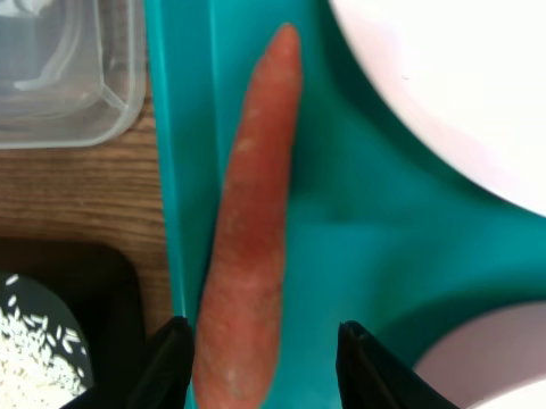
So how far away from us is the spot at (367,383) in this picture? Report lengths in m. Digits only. 0.070
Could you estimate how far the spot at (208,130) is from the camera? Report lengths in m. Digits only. 0.126
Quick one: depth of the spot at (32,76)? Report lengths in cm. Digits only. 12.7
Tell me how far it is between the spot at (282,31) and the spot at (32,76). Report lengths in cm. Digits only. 8.9
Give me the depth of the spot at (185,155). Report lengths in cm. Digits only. 12.3
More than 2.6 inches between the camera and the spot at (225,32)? Yes.
